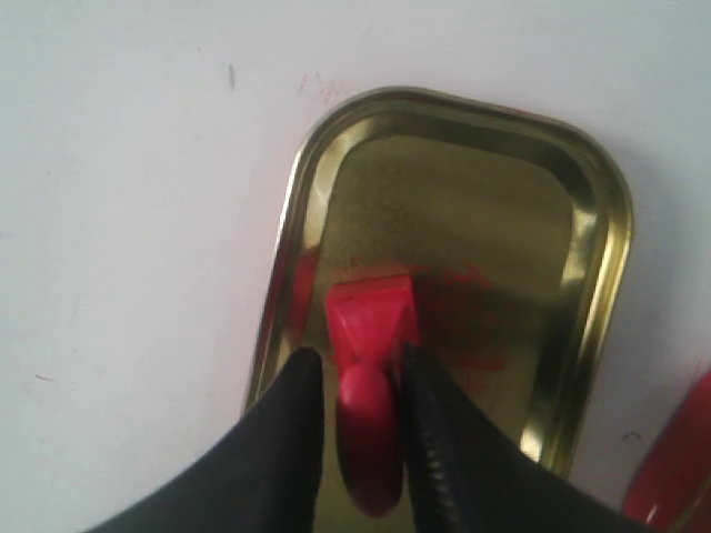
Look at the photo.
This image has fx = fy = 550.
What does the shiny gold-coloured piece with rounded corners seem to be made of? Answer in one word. Metal
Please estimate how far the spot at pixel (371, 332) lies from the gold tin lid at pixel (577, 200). That's roughly 69 mm.
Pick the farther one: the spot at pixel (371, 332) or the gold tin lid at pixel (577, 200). I'd go with the gold tin lid.
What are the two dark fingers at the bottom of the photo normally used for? They are used to grip and pick up objects.
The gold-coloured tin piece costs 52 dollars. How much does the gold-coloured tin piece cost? It costs 52 dollars.
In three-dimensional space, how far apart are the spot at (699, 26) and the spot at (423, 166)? Roughly 82 mm.
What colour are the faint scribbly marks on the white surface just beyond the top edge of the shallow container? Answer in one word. Red
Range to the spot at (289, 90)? The camera is 150 mm from the spot at (289, 90).
